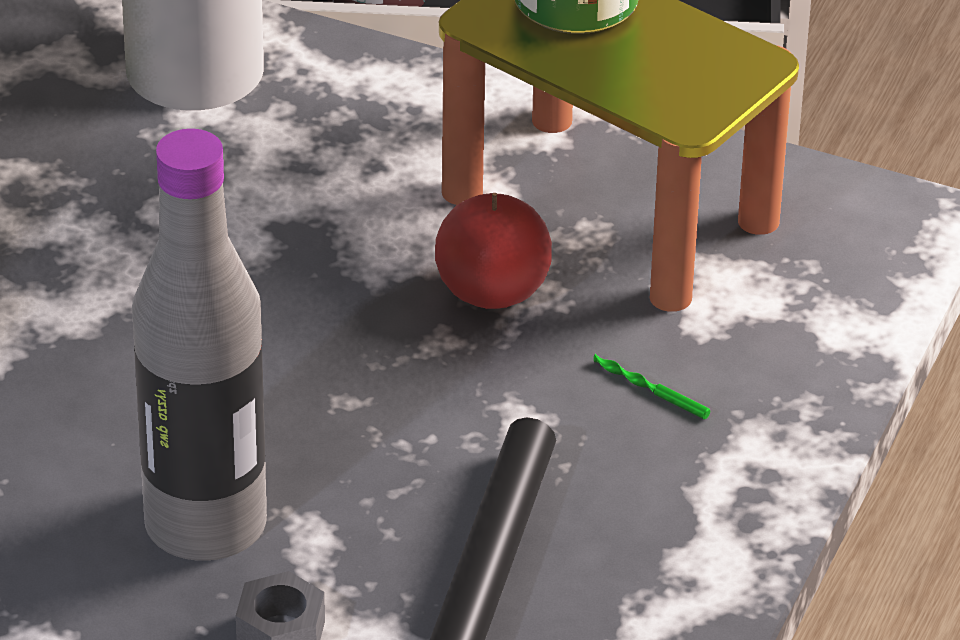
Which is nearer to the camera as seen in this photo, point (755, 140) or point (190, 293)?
point (190, 293)

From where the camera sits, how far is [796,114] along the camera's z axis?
10.931ft

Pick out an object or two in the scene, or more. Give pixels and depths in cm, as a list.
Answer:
- nut (277, 602): 185.2 cm

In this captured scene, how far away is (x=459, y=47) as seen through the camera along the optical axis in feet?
6.637

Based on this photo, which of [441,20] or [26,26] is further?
[26,26]

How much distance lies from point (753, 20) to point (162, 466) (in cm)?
149.3

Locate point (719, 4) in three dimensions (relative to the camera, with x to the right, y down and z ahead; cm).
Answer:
(20.2, -26.6, 327.5)

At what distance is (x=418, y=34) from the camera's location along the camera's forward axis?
315.5 cm

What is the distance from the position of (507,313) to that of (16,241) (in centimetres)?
26.6

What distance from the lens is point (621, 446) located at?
1951 mm

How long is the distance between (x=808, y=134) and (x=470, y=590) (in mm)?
1833

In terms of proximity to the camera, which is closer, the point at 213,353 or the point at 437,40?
the point at 213,353

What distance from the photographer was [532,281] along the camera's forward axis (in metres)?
2.004

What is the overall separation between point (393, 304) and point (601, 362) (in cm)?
11.8

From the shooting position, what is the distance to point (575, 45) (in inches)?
79.42

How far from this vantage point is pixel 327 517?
190.9cm

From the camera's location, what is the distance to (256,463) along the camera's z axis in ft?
6.118

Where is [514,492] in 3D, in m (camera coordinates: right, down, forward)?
(0.017, 0.084, 1.889)
